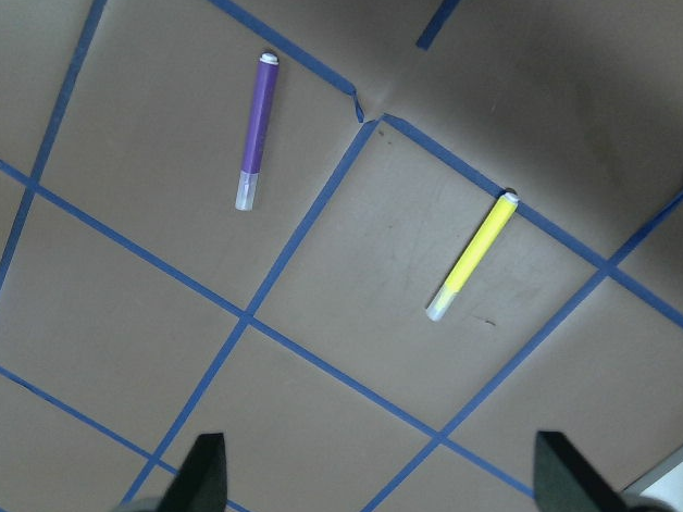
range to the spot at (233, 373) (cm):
53
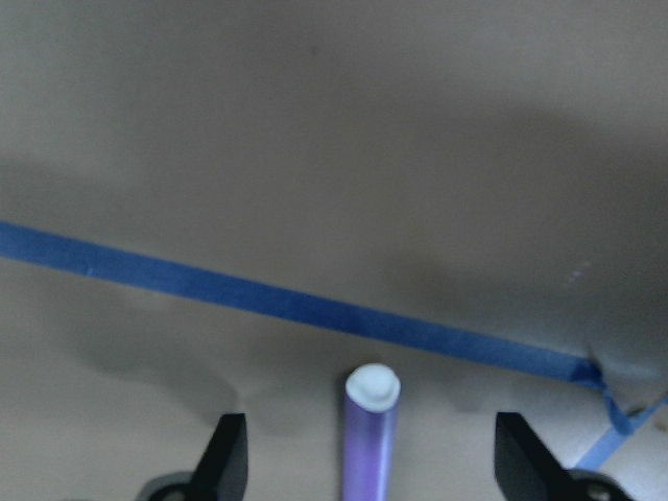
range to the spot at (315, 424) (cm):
15
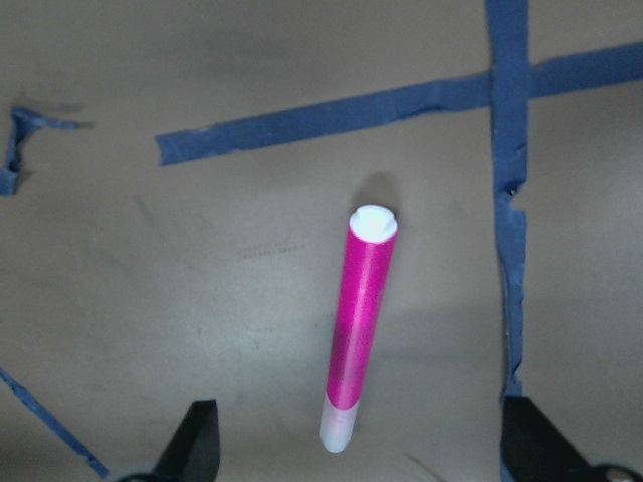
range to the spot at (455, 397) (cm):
21
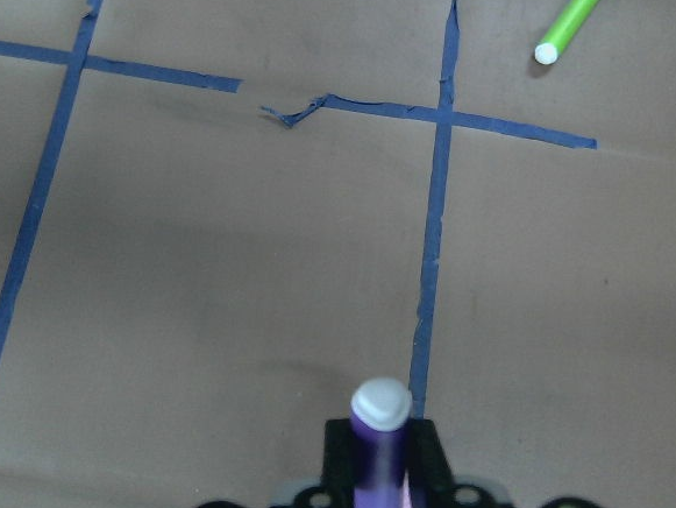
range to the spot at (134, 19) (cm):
35
